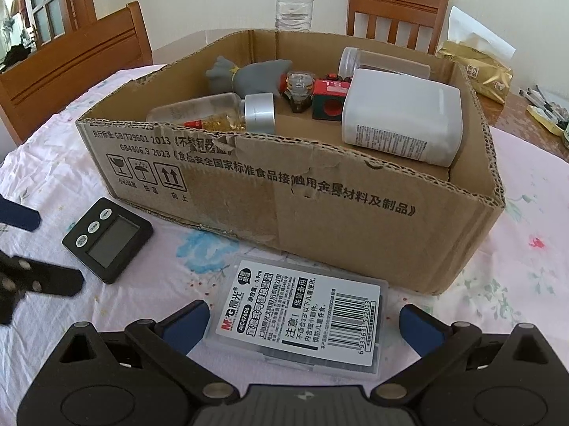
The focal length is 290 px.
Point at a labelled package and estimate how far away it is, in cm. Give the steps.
Location: (283, 313)
Opposite edges: (220, 301), (379, 332)
Apparent size = √((379 − 220)² + (332 − 301)²) = 162 px
True size ≈ 8.2 cm
Distance from the camera = focal length × true size / apparent size = 290 × 8.2 / 162 = 14.7 cm
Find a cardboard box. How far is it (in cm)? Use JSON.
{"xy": [408, 222], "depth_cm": 11.6}
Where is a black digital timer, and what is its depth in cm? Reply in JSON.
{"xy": [108, 236], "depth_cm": 16.8}
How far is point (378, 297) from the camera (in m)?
0.150
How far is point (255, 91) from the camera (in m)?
0.223
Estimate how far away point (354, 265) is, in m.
0.152
